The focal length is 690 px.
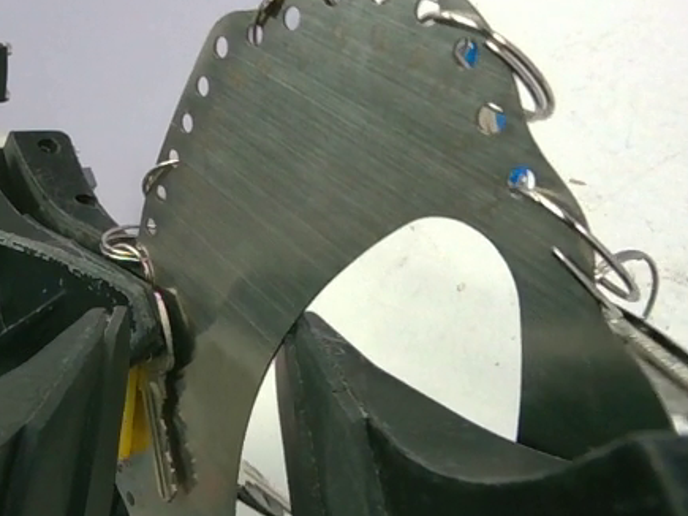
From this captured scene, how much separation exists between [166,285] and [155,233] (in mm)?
12

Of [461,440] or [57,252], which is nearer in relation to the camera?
[461,440]

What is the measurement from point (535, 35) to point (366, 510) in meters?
0.624

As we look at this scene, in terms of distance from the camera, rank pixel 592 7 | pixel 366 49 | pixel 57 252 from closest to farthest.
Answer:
1. pixel 366 49
2. pixel 57 252
3. pixel 592 7

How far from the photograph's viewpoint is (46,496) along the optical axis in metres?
0.075

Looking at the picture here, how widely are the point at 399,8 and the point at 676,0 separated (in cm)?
55.5

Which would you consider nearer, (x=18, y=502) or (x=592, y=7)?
(x=18, y=502)

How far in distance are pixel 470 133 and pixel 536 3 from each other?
0.613 metres

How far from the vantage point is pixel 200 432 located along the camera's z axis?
15.8 cm

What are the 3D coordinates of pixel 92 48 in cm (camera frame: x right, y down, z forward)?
(-25.5, -21.4, 66.1)

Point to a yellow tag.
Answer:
(135, 412)

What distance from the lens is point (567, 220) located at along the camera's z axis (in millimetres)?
96

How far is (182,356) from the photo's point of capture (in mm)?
157

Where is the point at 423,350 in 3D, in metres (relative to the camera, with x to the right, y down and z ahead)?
(0.052, 0.064, 0.501)

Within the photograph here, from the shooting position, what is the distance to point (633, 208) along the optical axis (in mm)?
489

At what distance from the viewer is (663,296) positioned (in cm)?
44.5

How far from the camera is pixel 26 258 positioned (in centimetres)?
18.1

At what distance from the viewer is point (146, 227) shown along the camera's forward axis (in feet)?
0.513
